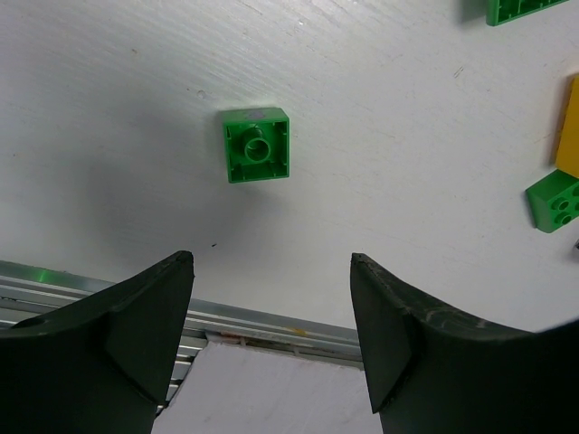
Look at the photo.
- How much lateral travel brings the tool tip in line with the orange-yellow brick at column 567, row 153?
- Close to 19.5 cm right.
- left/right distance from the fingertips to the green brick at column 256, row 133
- Around 0.8 cm left.
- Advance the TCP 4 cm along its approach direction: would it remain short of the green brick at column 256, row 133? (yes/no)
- Yes
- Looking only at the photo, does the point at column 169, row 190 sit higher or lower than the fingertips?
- In the photo, the point at column 169, row 190 appears higher than the fingertips.
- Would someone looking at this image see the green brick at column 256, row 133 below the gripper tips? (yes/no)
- No.
